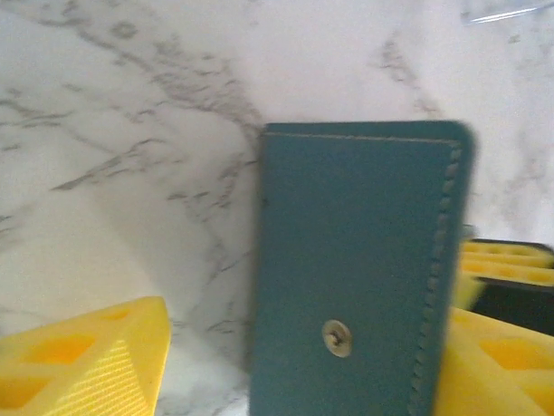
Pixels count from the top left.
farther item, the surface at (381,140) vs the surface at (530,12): the surface at (530,12)
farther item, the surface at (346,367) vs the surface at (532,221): the surface at (532,221)
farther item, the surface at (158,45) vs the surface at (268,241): the surface at (268,241)
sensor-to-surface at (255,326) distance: 0.124 m
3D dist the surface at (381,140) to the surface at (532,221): 0.373 m
